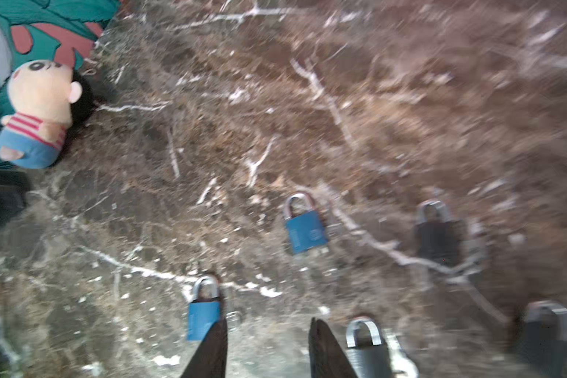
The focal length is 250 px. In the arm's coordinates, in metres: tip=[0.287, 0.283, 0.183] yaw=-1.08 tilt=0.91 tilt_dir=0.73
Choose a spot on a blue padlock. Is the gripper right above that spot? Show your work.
Blue padlock: pixel (307, 232)
Where the gripper would land: (315, 316)
Offset right in the picture ≈ 0.000 m
Offset up in the picture ≈ 0.076 m
Picture right, in the arm's axes = (cos(yaw), sin(yaw)) = (cos(-1.08), sin(-1.08)) = (0.471, -0.882)
Picture up, in the arm's axes = (-sin(yaw), cos(yaw)) = (0.882, 0.471)
Move = offset right × picture right + offset up × picture up = 0.000 × (0.471, -0.882) + 0.076 × (0.882, 0.471) = (0.067, 0.036) m
New position = tip + move = (0.287, 0.283) + (0.067, 0.036) = (0.354, 0.319) m
Length of the move = √(0.067² + 0.036²) = 0.076 m
Lined up (within 0.02 m)? 0.076 ≥ 0.02, so no
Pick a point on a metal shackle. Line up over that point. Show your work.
Metal shackle: pixel (363, 319)
Where the gripper would land: (315, 316)
Offset right in the picture ≈ 0.044 m
Offset up in the picture ≈ -0.002 m
Picture right, in the arm's axes = (cos(yaw), sin(yaw)) = (cos(-1.08), sin(-1.08)) = (0.471, -0.882)
Picture up, in the arm's axes = (-sin(yaw), cos(yaw)) = (0.882, 0.471)
Move = offset right × picture right + offset up × picture up = 0.044 × (0.471, -0.882) + (-0.002) × (0.882, 0.471) = (0.019, -0.040) m
New position = tip + move = (0.287, 0.283) + (0.019, -0.040) = (0.306, 0.243) m
Length of the move = √(0.019² + (-0.040)²) = 0.044 m
Lined up before the move (within 0.02 m)? 0.044 ≥ 0.02, so no
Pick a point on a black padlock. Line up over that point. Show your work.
Black padlock: pixel (544, 341)
Where the gripper would land: (315, 316)
Offset right in the picture ≈ 0.173 m
Offset up in the picture ≈ -0.015 m
Picture right, in the arm's axes = (cos(yaw), sin(yaw)) = (cos(-1.08), sin(-1.08)) = (0.471, -0.882)
Picture up, in the arm's axes = (-sin(yaw), cos(yaw)) = (0.882, 0.471)
Move = offset right × picture right + offset up × picture up = 0.173 × (0.471, -0.882) + (-0.015) × (0.882, 0.471) = (0.068, -0.160) m
New position = tip + move = (0.287, 0.283) + (0.068, -0.160) = (0.355, 0.123) m
Length of the move = √(0.068² + (-0.160)²) = 0.174 m
Lined up before the move (within 0.02 m)? 0.174 ≥ 0.02, so no
